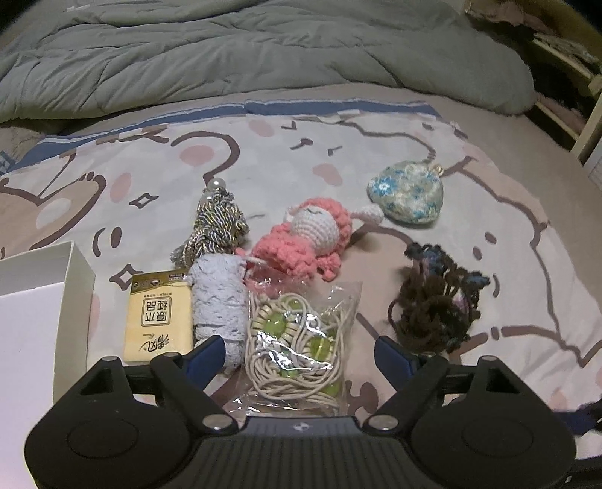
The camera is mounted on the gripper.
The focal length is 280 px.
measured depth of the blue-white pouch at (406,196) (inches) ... 11.1
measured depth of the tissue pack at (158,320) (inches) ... 7.0
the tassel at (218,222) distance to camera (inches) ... 8.9
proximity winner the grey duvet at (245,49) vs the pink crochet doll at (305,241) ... pink crochet doll
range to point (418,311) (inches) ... 7.3
